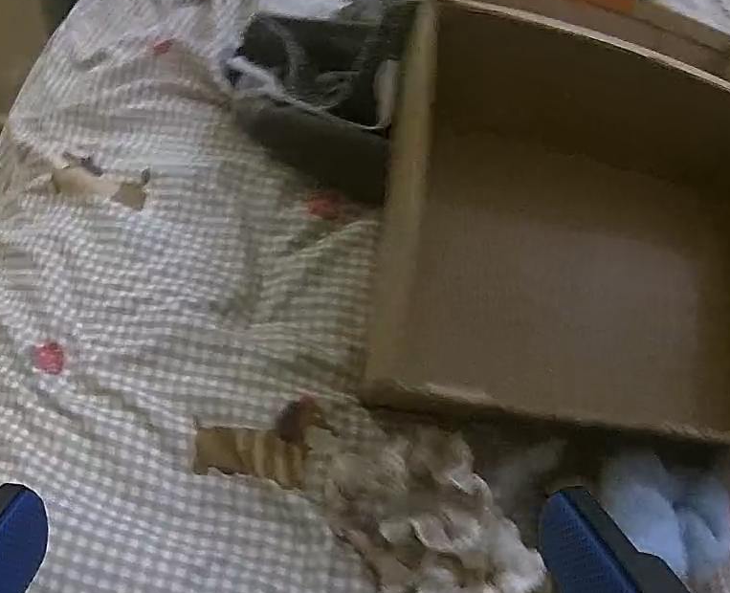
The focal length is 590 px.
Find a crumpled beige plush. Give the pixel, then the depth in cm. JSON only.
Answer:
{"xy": [425, 526], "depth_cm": 21.0}

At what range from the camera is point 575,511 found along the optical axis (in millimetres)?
99

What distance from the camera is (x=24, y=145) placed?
368 mm

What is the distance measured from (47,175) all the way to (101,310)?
123mm

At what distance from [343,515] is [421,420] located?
69mm

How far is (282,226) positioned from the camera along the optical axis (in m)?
0.348

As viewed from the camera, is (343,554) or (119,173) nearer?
(343,554)

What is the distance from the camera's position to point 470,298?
12.75 inches

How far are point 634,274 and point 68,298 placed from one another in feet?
1.117

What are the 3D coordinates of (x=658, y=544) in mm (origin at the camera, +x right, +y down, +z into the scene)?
(131, 105, 218)

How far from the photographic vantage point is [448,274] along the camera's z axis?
32.7 cm

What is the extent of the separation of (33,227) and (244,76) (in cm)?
17.3

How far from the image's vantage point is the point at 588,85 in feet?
0.962

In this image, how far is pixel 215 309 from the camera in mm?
308

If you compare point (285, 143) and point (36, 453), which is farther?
point (285, 143)

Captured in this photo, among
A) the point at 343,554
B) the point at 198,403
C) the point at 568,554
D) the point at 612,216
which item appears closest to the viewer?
the point at 568,554

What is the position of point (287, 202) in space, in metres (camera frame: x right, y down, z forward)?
(-0.047, -0.058, 0.357)

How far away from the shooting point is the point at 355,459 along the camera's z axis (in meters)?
0.249
